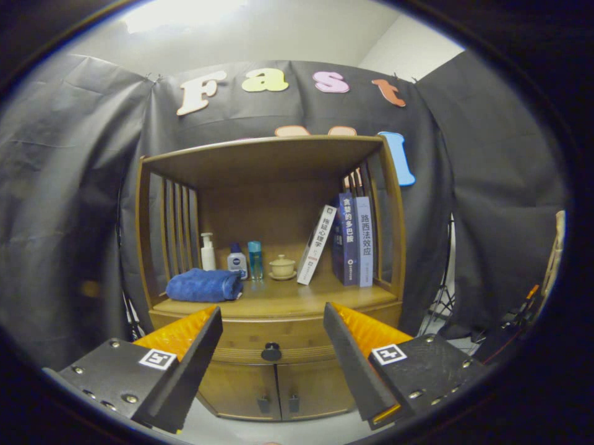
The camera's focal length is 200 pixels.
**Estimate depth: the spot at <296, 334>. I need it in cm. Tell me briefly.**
The spot at <296, 334> sits 32.8 cm from the camera.

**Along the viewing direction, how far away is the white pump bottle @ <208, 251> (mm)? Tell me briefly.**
In camera coordinates, the white pump bottle @ <208, 251> has a depth of 593 mm.

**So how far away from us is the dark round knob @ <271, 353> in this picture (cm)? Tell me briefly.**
The camera sees the dark round knob @ <271, 353> at a depth of 28.0 cm.

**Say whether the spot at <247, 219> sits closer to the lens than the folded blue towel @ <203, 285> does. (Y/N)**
N

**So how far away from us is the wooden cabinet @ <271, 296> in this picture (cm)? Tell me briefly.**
The z-distance from the camera to the wooden cabinet @ <271, 296> is 45.0 cm.

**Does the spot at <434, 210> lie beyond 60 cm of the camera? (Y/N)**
Y

